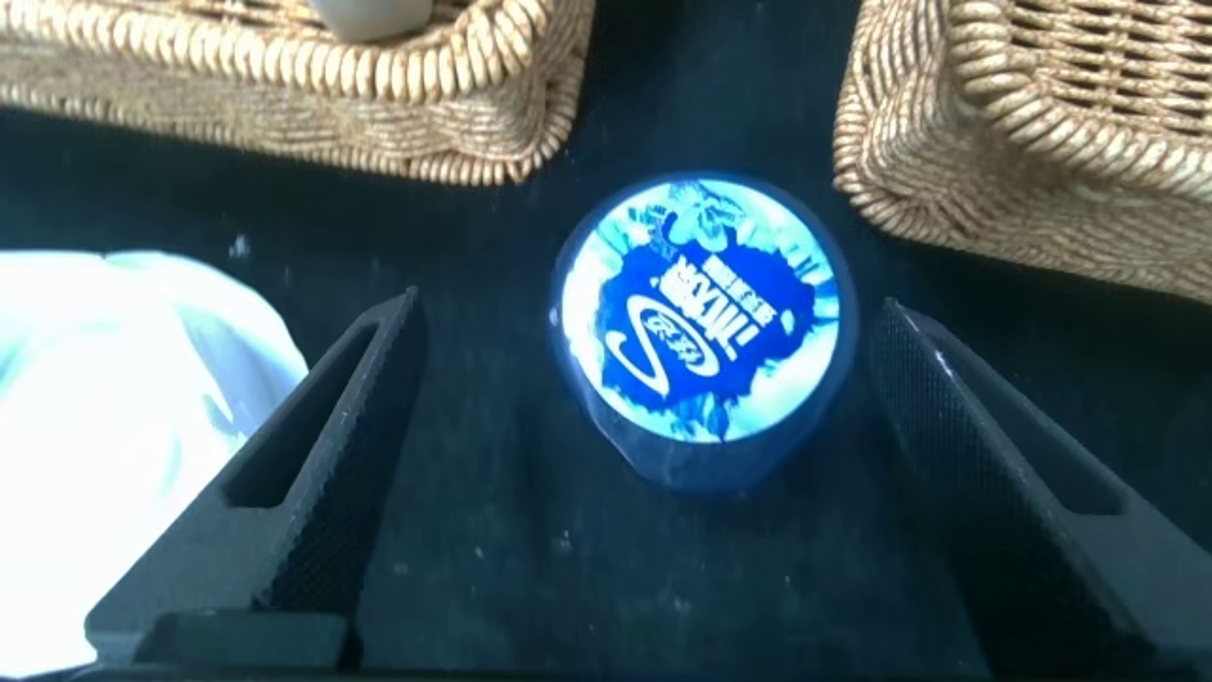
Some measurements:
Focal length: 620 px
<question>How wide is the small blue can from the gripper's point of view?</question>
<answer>Around 43 mm, I'd say.</answer>
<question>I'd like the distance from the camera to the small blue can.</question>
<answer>About 87 mm.</answer>
